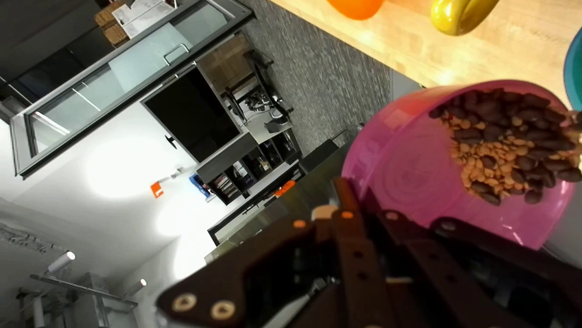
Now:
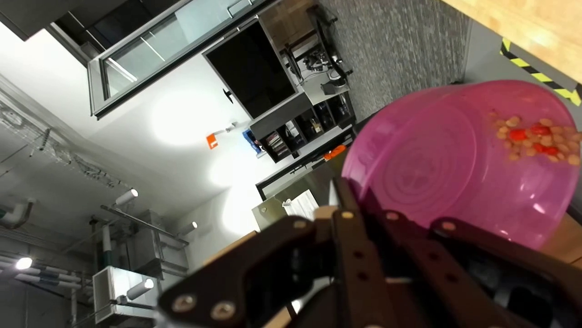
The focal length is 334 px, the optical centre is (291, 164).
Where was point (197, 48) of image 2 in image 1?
[135, 97]
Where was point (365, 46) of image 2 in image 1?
[302, 85]
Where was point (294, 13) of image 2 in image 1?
[232, 58]
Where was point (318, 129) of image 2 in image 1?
[266, 167]
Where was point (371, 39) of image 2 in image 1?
[307, 79]
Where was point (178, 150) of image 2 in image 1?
[119, 203]
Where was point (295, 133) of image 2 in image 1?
[244, 173]
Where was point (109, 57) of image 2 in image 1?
[36, 111]
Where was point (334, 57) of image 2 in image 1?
[275, 97]
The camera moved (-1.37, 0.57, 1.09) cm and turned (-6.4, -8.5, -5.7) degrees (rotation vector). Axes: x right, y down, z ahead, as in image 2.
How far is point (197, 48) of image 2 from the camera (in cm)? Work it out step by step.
In image 1: (135, 97)
Lens distortion: small
With the camera's turn undone = (135, 97) rotated by (6.4, 8.5, 5.7) degrees = (197, 49)
Shift in y = 49 - 48 = 1 px, too small to triangulate
Depth ≈ 411.0 cm
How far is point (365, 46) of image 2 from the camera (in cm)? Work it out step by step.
In image 1: (302, 85)
Lens distortion: small
With the camera's turn undone = (302, 85) rotated by (6.4, 8.5, 5.7) degrees = (364, 47)
Shift in x = 364 - 365 = -1 px, too small to triangulate
Depth ≈ 358.3 cm
